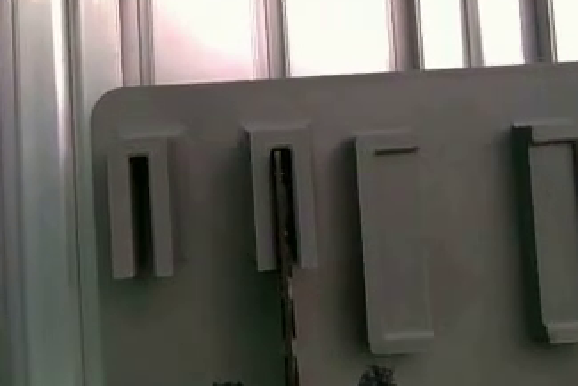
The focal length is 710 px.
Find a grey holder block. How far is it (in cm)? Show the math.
Position in the image: (557, 153)
Edge pixels: (553, 124), (570, 342)
Size in pixels = sqrt((570 - 553)^2 + (342 - 124)^2) = 219 px
True size: about 5.8 cm
Distance from the camera = focal length * true size / size in pixels = 710 * 5.8 / 219 = 18.8 cm
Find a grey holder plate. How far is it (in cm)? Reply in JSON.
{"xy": [502, 257], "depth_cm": 19.7}
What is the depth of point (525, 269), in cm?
19.5
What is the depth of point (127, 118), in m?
0.199
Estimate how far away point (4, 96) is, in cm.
20.6
